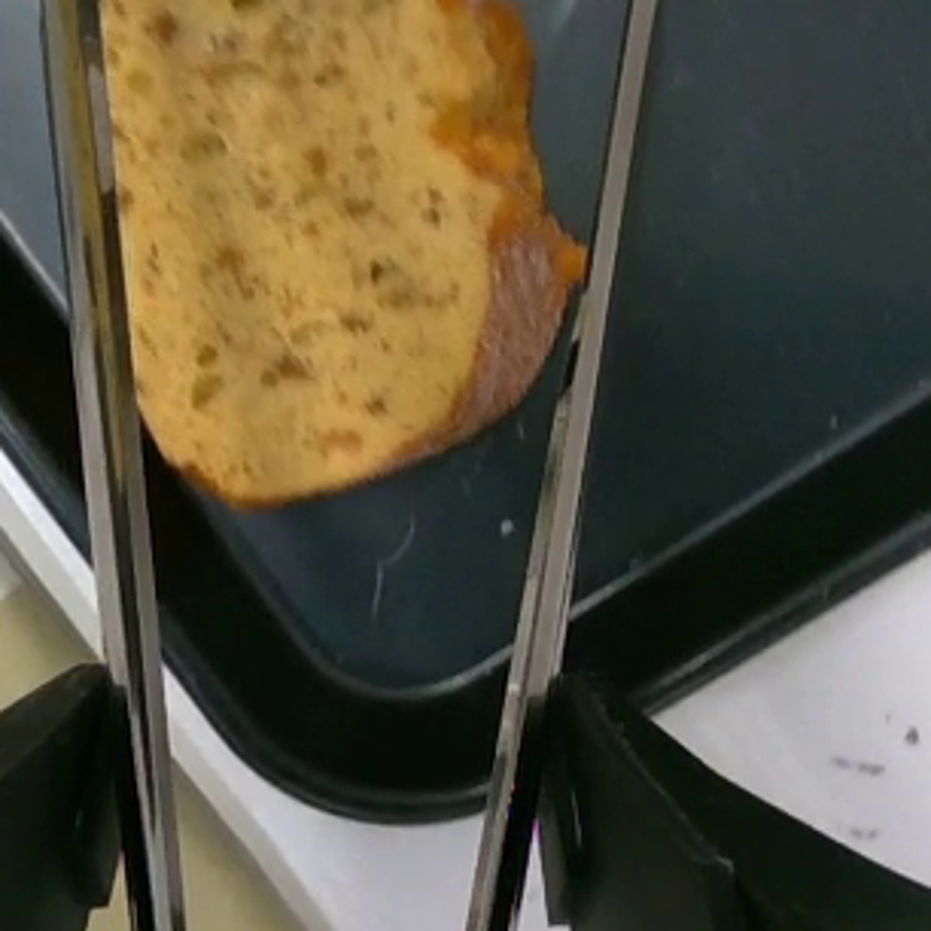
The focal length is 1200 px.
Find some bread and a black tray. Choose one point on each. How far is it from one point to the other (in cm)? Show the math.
Bread: pixel (354, 269), depth ≈ 18.3 cm
Black tray: pixel (914, 4), depth ≈ 19.5 cm
Difference across the image ≈ 10.3 cm
Depth difference = 19.5 - 18.3 = 1.2 cm
Total distance = √(difference across the image² + depth difference²) = √(10.3² + 1.2²) = 10.4 cm
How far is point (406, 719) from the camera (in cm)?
22.4
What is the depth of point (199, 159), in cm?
18.1
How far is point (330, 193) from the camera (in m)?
0.181
